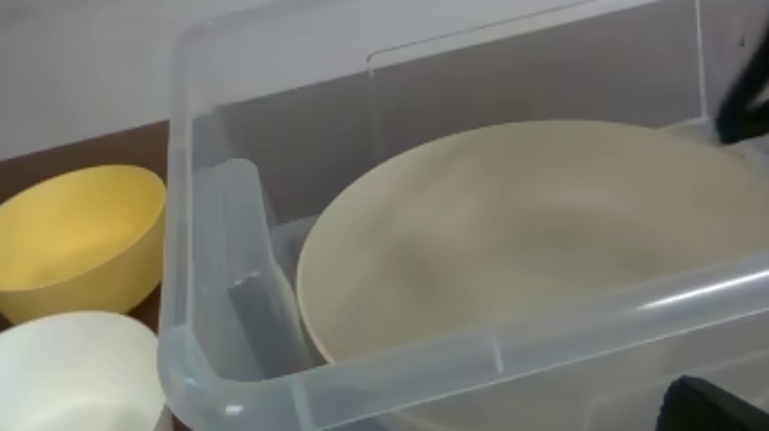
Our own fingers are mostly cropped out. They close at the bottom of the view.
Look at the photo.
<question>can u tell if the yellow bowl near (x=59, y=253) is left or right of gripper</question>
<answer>Left</answer>
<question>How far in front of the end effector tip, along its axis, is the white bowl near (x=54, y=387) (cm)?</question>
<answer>18.7 cm</answer>
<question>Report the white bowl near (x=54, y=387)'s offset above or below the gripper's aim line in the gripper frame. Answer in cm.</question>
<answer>Down: 17.0 cm</answer>
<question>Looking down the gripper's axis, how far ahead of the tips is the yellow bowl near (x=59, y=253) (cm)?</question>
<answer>30.2 cm</answer>
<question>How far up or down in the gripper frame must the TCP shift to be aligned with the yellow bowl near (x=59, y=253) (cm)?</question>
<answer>Down: 17.1 cm</answer>
